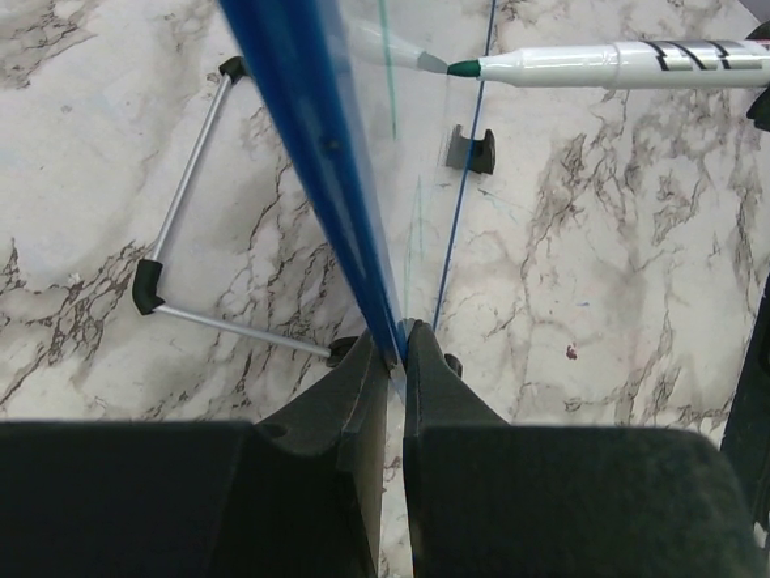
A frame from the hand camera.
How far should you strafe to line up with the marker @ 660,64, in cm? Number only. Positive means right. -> 5.7
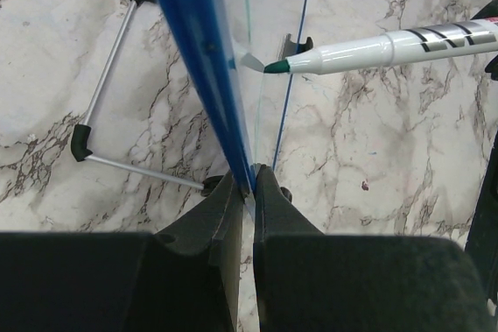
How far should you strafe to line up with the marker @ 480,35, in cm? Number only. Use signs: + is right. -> 6.9
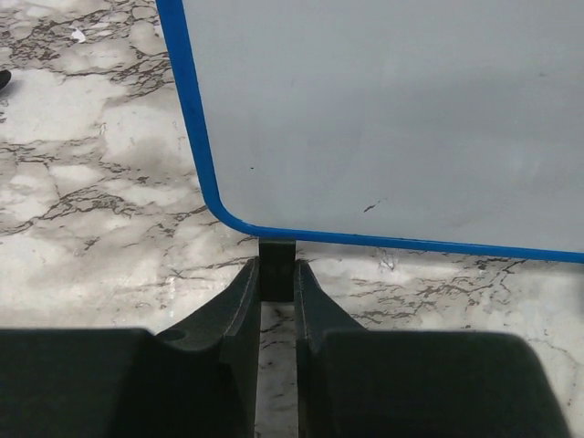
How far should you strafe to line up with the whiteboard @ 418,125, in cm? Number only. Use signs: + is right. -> 4.1
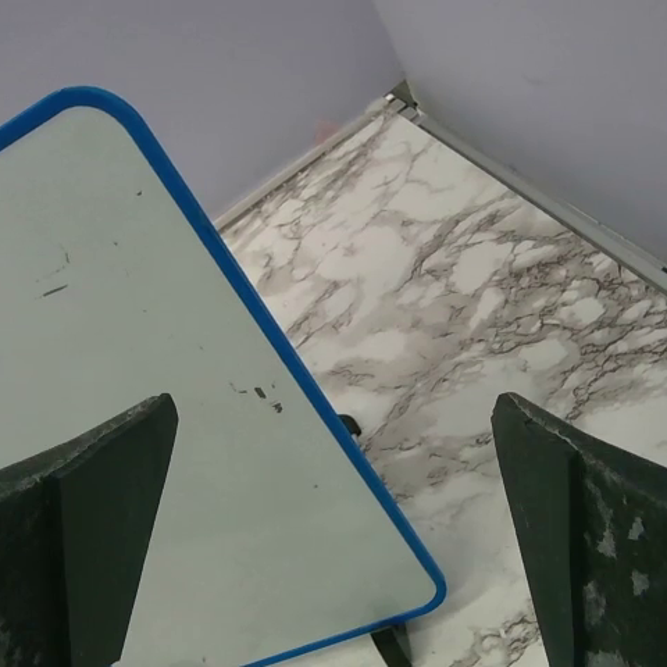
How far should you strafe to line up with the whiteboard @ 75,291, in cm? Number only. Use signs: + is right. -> -10.0
